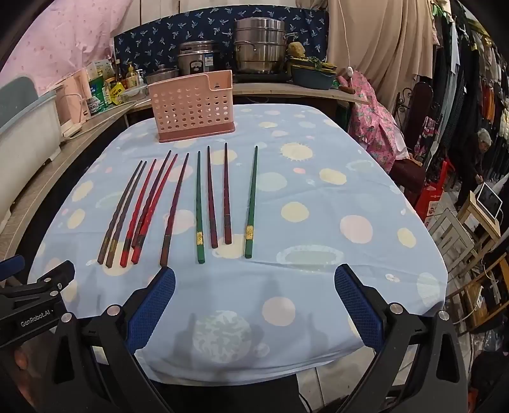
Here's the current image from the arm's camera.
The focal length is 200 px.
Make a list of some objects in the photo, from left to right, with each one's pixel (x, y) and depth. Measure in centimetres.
1. brown chopstick: [103, 251], 20.1 cm
2. brown chopstick: [110, 258], 19.5 cm
3. dark red chopstick: [126, 247], 20.5 cm
4. yellow bottle: [131, 77], 78.0 cm
5. dark red chopstick: [143, 230], 22.4 cm
6. brown chopstick: [164, 257], 19.7 cm
7. silver rice cooker: [194, 57], 73.5 cm
8. green chopstick: [199, 241], 21.1 cm
9. pink plastic basket: [200, 104], 37.0 cm
10. dark red chopstick: [212, 219], 23.7 cm
11. dark red chopstick: [227, 235], 22.1 cm
12. green chopstick: [249, 228], 22.4 cm

